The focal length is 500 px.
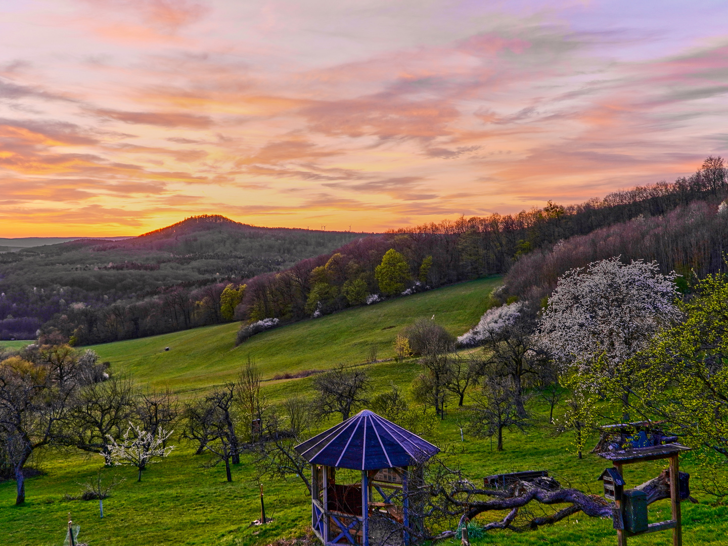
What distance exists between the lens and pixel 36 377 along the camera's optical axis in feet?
211

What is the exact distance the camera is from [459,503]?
16334 mm

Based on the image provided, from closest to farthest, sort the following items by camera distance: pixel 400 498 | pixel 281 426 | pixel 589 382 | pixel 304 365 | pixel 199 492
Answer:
pixel 400 498, pixel 589 382, pixel 199 492, pixel 281 426, pixel 304 365

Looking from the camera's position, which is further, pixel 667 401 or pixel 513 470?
pixel 513 470

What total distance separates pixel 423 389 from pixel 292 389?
734 inches

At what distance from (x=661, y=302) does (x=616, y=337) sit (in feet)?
28.3

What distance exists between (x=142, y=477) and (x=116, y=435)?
9.86 m

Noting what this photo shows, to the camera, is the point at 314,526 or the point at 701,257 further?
the point at 701,257

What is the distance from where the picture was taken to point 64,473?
40393 mm

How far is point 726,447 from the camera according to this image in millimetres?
14130

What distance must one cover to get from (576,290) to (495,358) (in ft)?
40.7

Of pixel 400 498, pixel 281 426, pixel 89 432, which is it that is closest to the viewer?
pixel 400 498

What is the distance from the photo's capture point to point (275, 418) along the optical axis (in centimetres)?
4149

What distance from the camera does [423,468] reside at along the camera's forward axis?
17.1 m

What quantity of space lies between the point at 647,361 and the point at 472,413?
24.6 m

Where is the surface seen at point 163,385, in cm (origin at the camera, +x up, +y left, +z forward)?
(-1748, 3113, 7573)

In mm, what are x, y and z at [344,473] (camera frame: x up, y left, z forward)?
(-12817, 1297, 31986)

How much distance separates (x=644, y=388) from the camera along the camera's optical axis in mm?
17990

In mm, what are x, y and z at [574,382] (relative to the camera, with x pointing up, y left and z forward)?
(-4265, -8086, 20104)

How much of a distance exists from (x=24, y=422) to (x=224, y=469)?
14.7 meters

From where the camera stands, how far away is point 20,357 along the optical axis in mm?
75009

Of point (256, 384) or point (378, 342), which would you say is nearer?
point (256, 384)

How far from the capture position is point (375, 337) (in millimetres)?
80098
